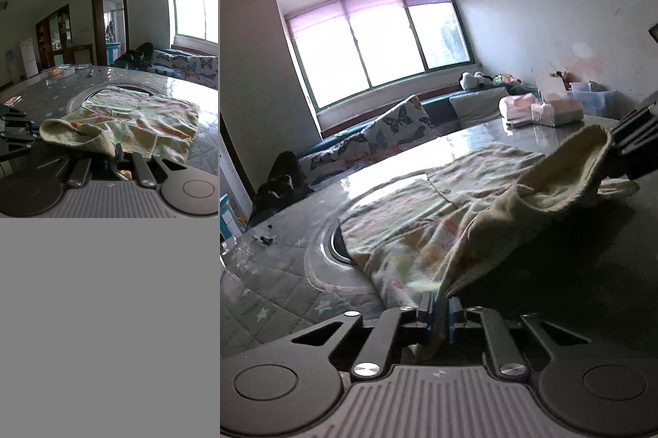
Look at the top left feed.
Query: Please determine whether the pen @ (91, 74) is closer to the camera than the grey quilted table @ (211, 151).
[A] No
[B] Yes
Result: A
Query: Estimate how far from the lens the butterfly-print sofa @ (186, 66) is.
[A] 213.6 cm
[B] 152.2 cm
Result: B
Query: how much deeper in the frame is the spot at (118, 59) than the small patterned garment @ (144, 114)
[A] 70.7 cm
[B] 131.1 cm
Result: B
